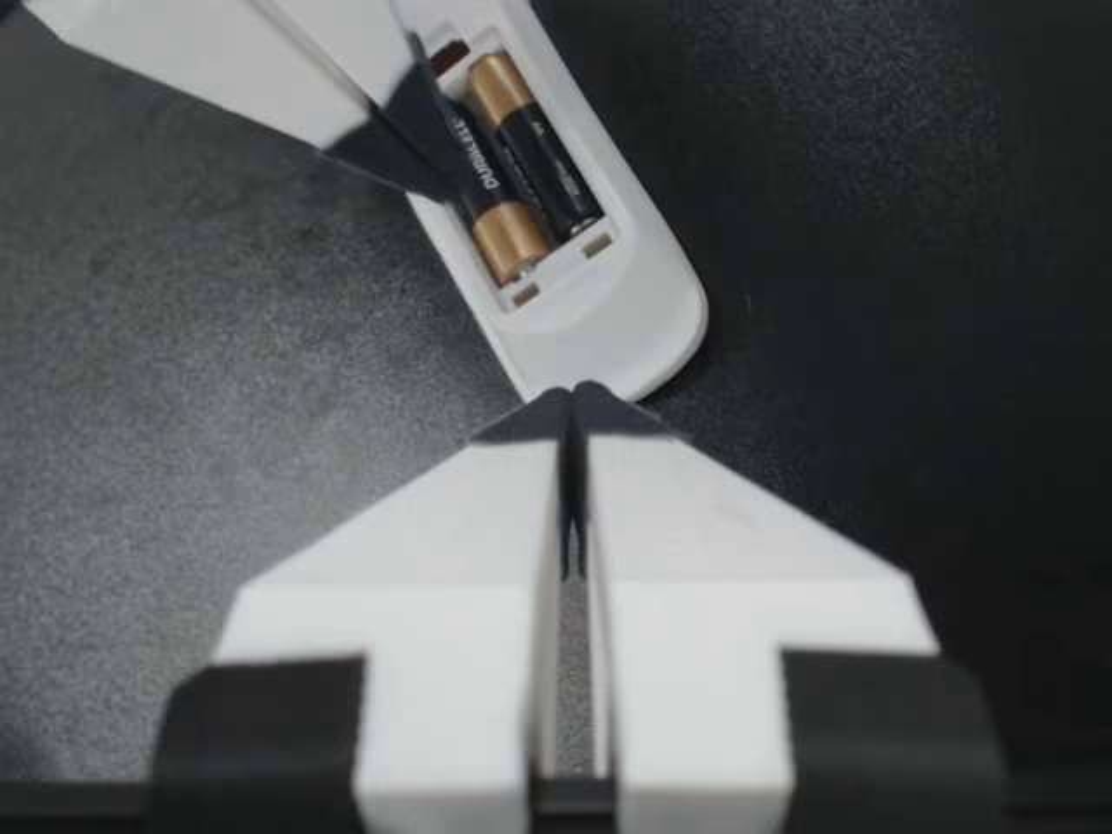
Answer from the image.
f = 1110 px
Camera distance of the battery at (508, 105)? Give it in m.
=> 0.257m or so.
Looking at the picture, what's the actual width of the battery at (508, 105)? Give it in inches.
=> roughly 0.4in
